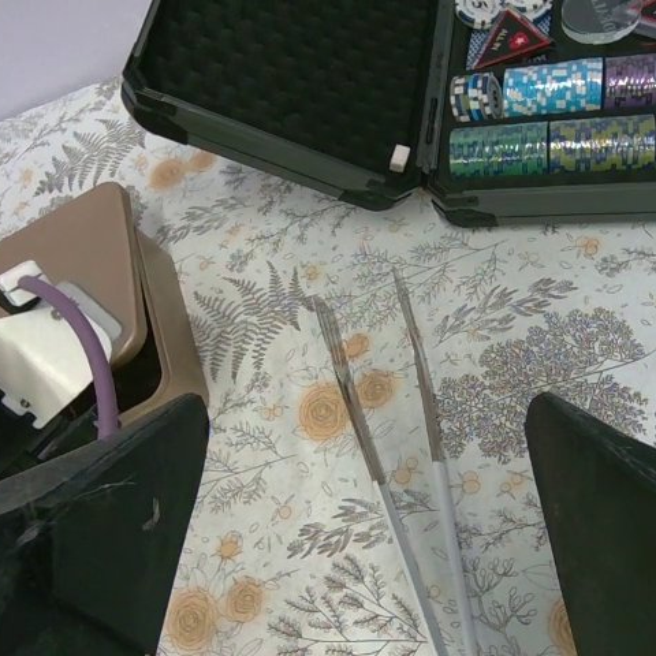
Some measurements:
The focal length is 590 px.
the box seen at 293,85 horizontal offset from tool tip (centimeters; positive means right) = -5
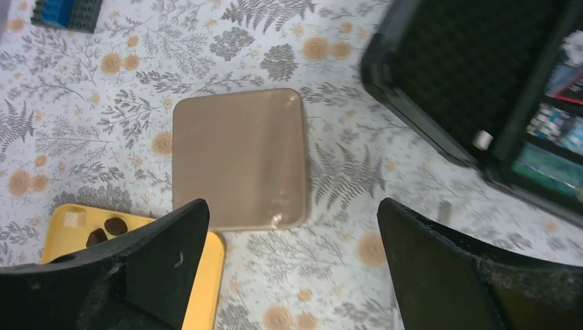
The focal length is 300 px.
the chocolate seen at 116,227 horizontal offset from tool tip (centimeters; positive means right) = -28
